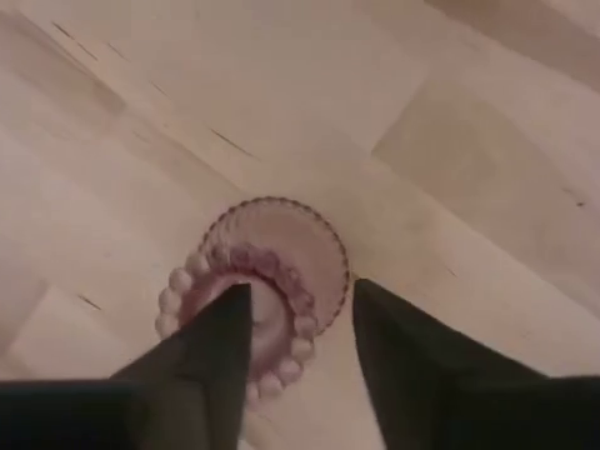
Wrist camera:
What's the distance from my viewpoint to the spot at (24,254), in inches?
Approximately 7.5 inches.

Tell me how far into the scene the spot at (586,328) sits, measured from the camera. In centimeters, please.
Approximately 18.3 centimeters.

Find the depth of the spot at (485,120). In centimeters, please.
Approximately 18.3 centimeters.

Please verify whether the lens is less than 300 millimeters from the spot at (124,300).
Yep.

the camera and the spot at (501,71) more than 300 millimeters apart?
Nope.

